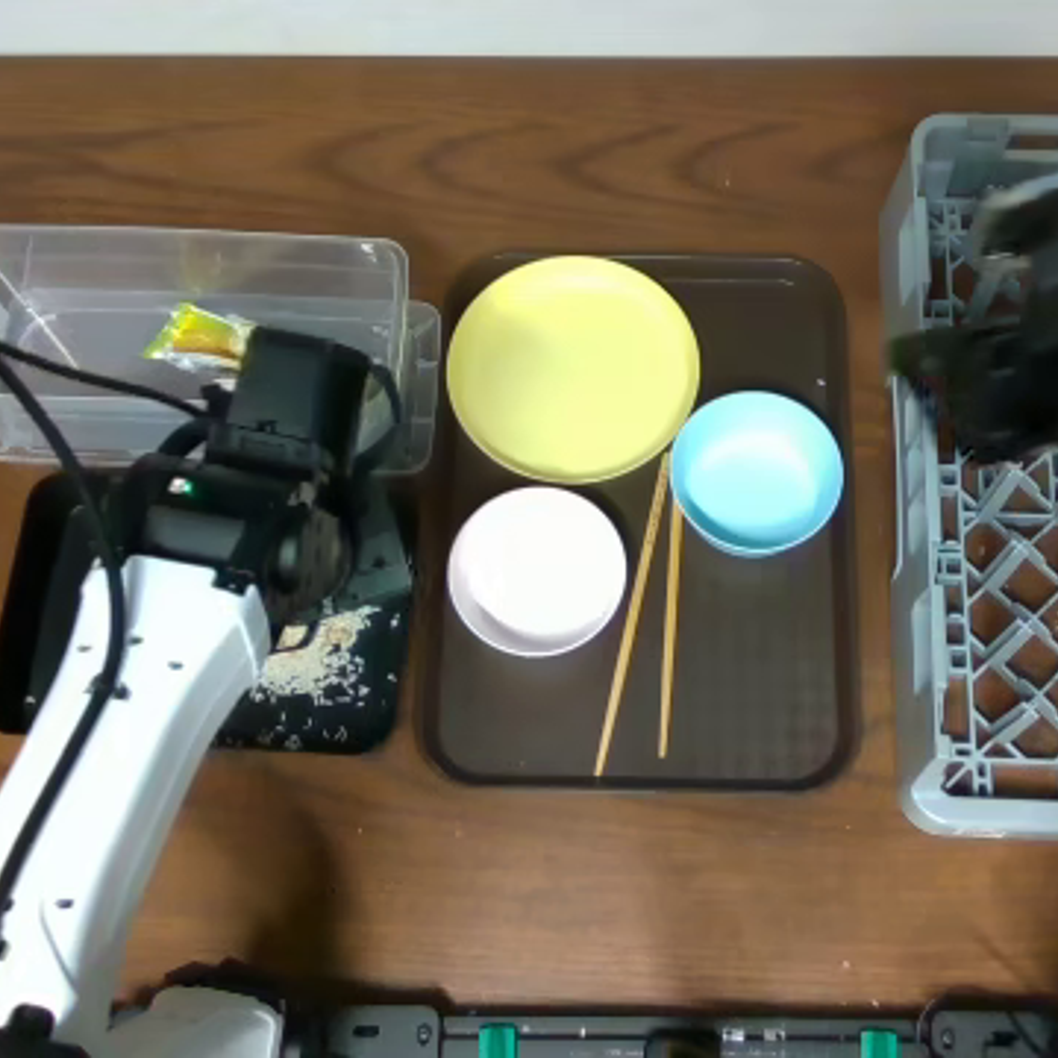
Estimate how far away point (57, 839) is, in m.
0.447
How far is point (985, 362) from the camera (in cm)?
64.6
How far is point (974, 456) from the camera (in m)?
0.665
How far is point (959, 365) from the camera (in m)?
0.652
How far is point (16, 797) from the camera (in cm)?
45.7
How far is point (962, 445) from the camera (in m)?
0.669
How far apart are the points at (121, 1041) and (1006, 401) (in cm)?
50.1
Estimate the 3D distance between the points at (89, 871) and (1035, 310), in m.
0.499
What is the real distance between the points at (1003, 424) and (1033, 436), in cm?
1.8
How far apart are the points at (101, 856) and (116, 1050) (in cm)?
15.9
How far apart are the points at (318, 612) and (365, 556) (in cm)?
3.9
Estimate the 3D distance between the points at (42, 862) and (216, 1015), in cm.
24.1
